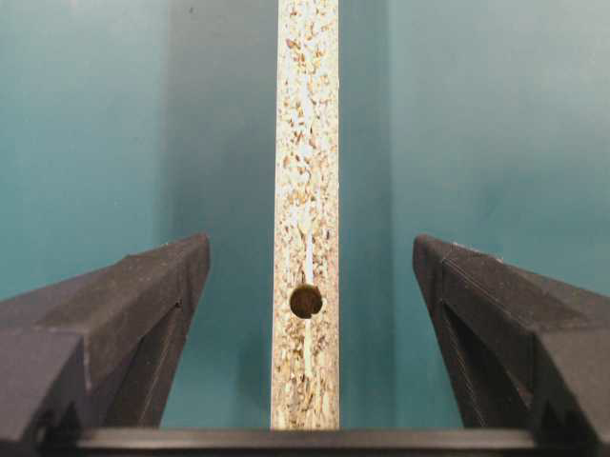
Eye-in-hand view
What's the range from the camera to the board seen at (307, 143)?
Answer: about 15.1 cm
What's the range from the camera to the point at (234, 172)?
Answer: about 20.0 cm
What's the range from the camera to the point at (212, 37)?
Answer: about 20.8 cm
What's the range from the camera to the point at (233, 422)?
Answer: about 18.8 cm
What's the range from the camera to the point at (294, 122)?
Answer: about 15.2 cm
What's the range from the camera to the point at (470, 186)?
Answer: about 20.0 cm
